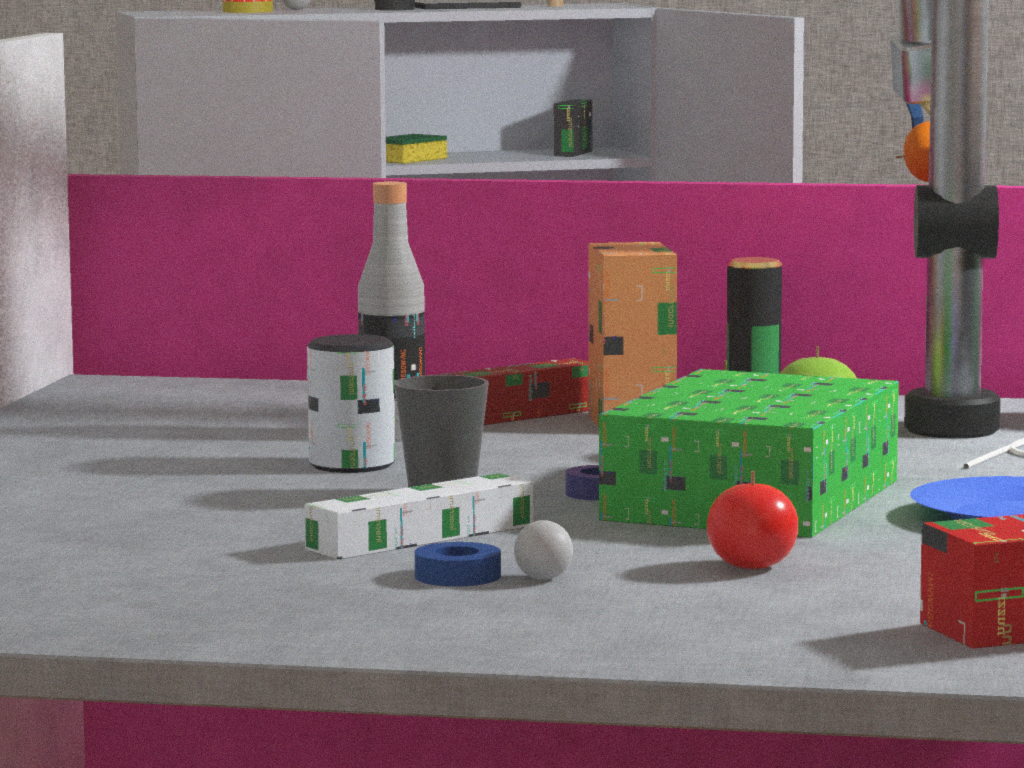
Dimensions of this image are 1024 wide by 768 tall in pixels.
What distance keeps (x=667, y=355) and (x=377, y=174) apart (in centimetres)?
118.6

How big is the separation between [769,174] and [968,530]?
1.960 meters

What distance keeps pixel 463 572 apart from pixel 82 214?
1.098 meters

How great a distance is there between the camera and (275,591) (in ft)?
7.044

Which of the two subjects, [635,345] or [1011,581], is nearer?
[1011,581]

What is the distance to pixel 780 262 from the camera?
292.5 cm

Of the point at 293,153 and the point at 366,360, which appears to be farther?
the point at 293,153

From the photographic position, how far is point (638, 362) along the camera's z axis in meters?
2.738

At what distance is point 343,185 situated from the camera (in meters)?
3.070

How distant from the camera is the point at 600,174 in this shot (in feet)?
14.314

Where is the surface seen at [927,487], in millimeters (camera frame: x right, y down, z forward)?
(334, 83, 2419)

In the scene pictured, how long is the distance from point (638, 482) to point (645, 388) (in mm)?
391

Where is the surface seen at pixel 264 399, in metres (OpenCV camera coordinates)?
(-0.242, 0.015, 2.944)

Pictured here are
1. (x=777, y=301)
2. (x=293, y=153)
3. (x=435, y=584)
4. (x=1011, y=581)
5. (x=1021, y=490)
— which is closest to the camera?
(x=1011, y=581)

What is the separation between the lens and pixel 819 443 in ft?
7.589

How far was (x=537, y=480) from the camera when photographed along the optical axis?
2.539 meters

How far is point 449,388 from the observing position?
2.499 metres
